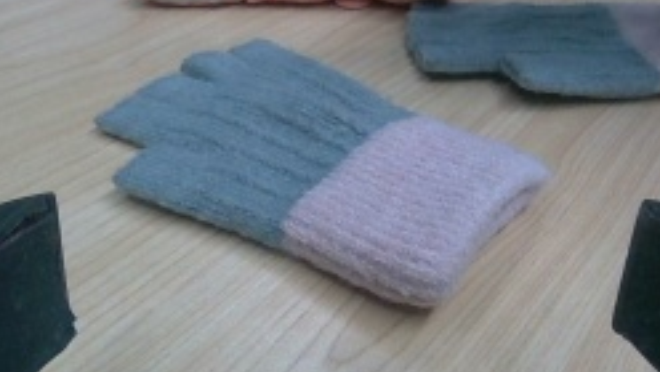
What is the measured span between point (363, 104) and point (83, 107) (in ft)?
0.40

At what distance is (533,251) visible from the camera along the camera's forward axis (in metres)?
0.19

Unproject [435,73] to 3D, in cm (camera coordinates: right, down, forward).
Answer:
(4.9, -5.4, 28.1)

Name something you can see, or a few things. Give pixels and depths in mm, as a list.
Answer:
- knitted glove (323, 166): 193 mm

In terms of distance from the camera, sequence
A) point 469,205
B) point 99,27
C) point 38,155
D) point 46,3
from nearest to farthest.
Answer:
point 469,205 → point 38,155 → point 99,27 → point 46,3

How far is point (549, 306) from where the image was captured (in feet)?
0.55

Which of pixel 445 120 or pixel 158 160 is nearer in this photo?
pixel 158 160

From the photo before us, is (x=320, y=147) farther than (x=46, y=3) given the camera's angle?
No

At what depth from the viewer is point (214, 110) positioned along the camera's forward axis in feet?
0.74

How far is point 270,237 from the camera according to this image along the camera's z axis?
176 millimetres

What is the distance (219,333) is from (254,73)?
0.425 feet

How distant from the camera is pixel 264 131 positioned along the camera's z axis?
0.697 ft

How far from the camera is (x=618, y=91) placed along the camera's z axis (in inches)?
10.29

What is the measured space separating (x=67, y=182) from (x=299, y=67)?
10.7 centimetres

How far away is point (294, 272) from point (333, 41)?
0.17m

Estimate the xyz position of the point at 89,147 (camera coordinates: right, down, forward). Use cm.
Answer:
(-9.5, -1.5, 22.0)

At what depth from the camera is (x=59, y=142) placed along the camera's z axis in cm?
22.2

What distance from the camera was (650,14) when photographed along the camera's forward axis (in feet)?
1.03
